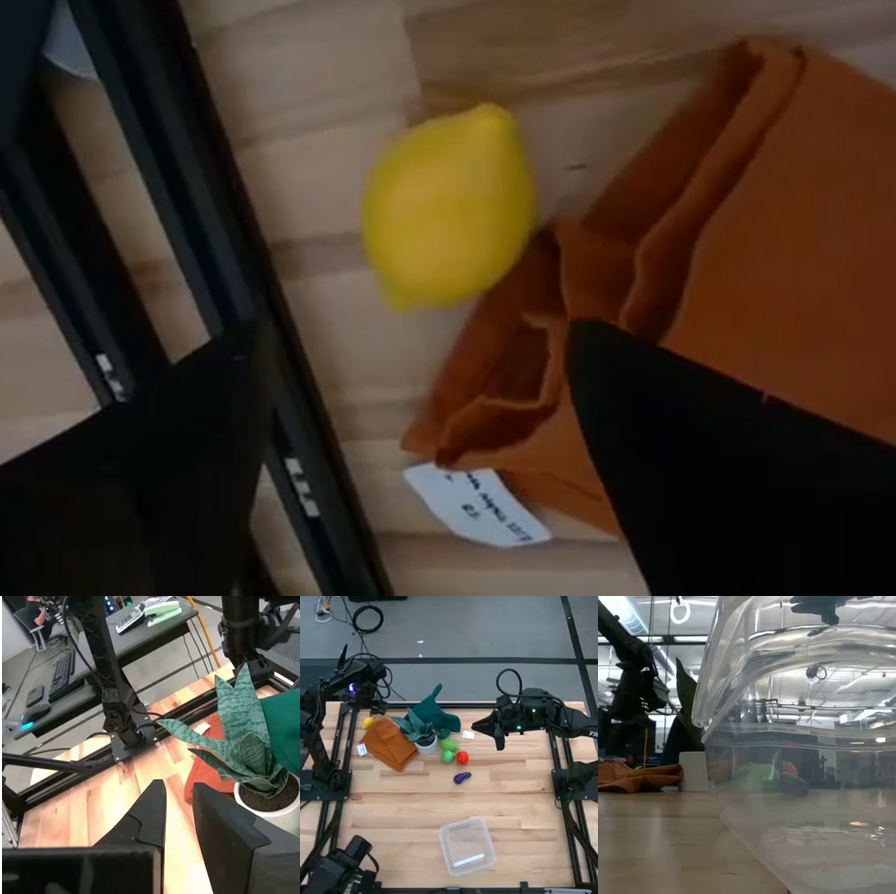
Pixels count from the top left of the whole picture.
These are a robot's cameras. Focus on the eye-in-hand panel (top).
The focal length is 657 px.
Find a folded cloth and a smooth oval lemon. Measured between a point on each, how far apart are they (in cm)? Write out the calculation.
Folded cloth: at (765, 253), depth ≈ 15.6 cm
Smooth oval lemon: at (446, 204), depth ≈ 14.8 cm
Gap across the image ≈ 7.9 cm
Depth gap = 15.6 − 14.8 = 0.8 cm
Total distance = √(gap across the image² + depth gap²) = √(7.9² + 0.8²) = 7.9 cm
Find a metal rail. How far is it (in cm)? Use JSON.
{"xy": [189, 212], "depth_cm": 18.7}
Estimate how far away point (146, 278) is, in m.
0.221
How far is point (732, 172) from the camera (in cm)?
15.3
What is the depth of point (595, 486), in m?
0.206
